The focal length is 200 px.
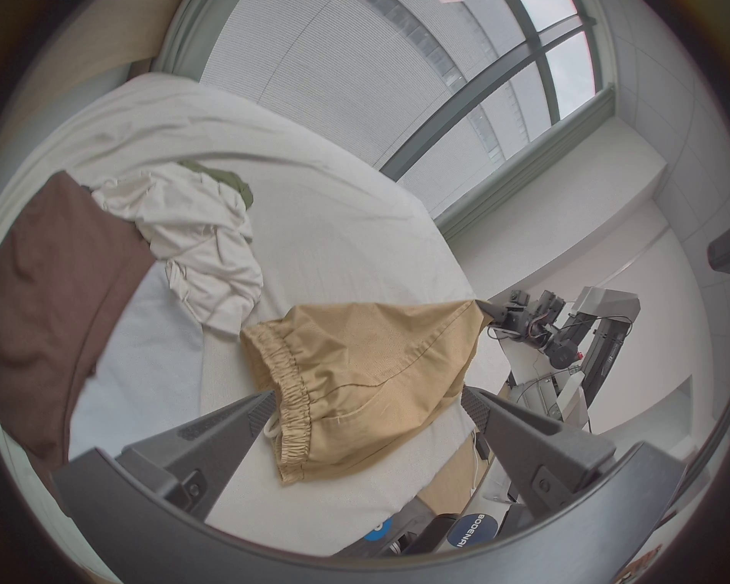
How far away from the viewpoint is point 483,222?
6.110 ft

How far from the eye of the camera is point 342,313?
0.309 m

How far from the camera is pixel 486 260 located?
1857 millimetres

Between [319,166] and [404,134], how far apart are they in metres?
0.965

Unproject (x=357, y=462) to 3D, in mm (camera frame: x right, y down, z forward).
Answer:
(-10, 245, 230)

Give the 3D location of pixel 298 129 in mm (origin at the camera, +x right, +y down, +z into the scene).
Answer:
(-313, -764, 742)

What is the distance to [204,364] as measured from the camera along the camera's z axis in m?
0.184

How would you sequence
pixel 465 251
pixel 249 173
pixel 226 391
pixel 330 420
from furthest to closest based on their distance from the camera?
pixel 465 251 → pixel 249 173 → pixel 226 391 → pixel 330 420

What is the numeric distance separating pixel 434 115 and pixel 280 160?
4.092 feet

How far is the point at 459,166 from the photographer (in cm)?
138.6

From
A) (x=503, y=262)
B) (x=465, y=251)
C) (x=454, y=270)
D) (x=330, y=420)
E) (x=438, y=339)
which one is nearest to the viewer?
(x=330, y=420)

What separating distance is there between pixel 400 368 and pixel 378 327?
8.1 cm

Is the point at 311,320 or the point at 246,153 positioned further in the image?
the point at 246,153

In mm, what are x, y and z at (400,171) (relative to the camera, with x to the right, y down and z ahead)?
(257, -877, 1304)

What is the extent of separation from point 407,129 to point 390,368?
5.047 ft

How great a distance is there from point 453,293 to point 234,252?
84.0 centimetres

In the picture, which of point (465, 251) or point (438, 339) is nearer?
point (438, 339)

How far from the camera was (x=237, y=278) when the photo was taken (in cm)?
23.7

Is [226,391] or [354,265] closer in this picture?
[226,391]

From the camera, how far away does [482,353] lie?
780 millimetres

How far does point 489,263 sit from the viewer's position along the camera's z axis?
183.9 cm

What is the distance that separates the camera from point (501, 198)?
1.634 meters

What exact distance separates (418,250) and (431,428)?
662mm
